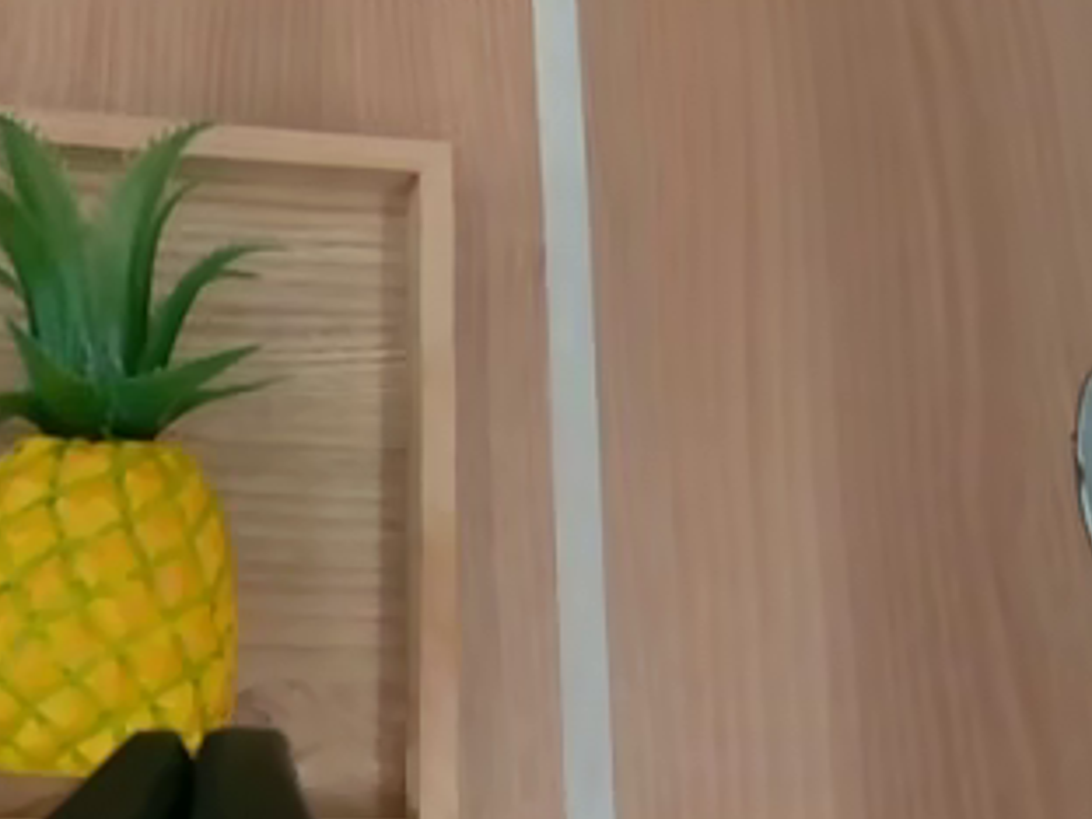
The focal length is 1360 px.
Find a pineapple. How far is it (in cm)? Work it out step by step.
Location: (82, 624)
Endpoints: (71, 770), (99, 204)
Size in pixels = √((99 - 71)² + (770 - 204)²) = 567 px
True size ≈ 10.9 cm
Depth = focal length × true size / size in pixels = 1360 × 10.9 / 567 = 26.1 cm
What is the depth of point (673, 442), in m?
0.339
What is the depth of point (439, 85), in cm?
35.0
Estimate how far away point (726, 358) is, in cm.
34.7
